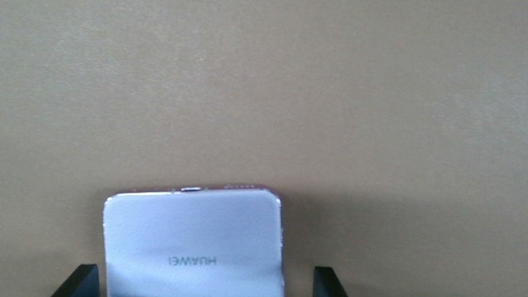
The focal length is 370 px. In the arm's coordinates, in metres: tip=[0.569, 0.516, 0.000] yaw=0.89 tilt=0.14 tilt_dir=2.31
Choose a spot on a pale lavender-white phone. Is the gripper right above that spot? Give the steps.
Pale lavender-white phone: at (193, 278)
Spot straight below the gripper: (209, 275)
Offset right in the picture ≈ -0.006 m
Offset up in the picture ≈ 0.004 m
Picture right, in the arm's axes = (cos(yaw), sin(yaw)) = (cos(0.89), sin(0.89)) = (0.629, 0.777)
Picture up, in the arm's axes = (-sin(yaw), cos(yaw)) = (-0.777, 0.629)
Move = offset right × picture right + offset up × picture up = -0.006 × (0.629, 0.777) + 0.004 × (-0.777, 0.629) = (-0.007, -0.002) m
Target = tip + move = (0.569, 0.516) + (-0.007, -0.002) = (0.562, 0.514) m
Length of the move = √((-0.007)² + (-0.002)²) = 0.007 m
Lined up (within 0.02 m)? 0.007 < 0.02, so yes
